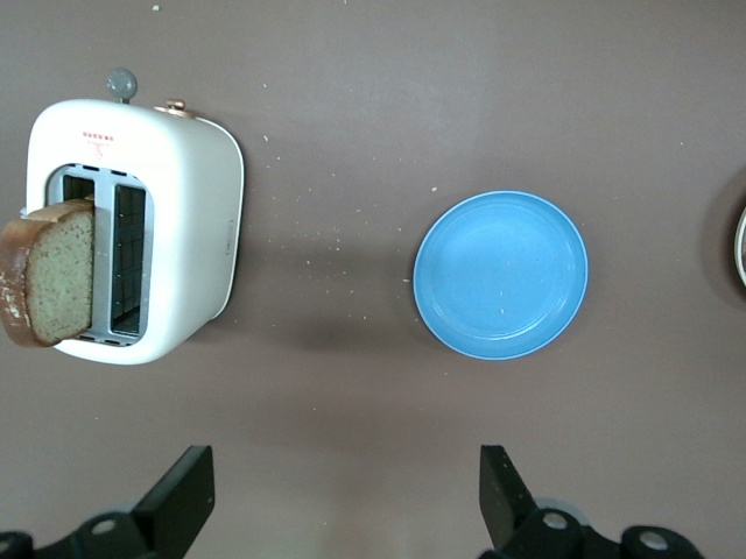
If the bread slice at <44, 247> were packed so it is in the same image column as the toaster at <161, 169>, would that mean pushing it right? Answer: yes
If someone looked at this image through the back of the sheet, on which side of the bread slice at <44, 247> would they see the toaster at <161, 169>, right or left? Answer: left
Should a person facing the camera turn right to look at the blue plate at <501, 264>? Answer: no
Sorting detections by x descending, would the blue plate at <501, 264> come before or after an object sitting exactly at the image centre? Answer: before
